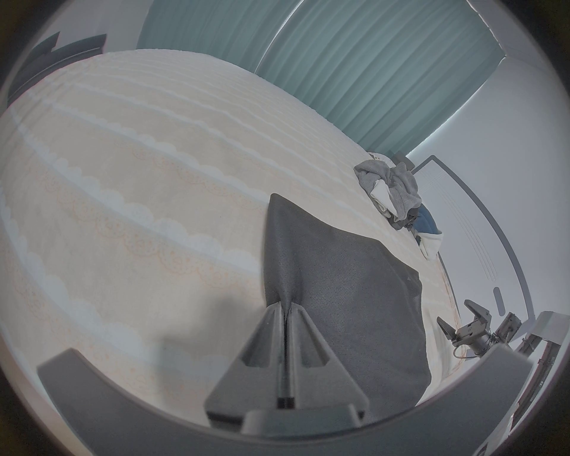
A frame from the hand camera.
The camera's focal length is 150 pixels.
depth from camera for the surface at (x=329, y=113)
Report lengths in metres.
It's roughly 1.202 m from the lens.

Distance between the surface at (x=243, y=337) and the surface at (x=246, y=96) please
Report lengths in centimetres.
About 51.1 cm apart.

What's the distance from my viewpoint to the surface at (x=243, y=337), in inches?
The depth is 3.4 in.

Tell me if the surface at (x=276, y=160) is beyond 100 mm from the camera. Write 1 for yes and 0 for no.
1

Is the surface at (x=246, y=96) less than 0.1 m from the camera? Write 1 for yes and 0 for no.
0

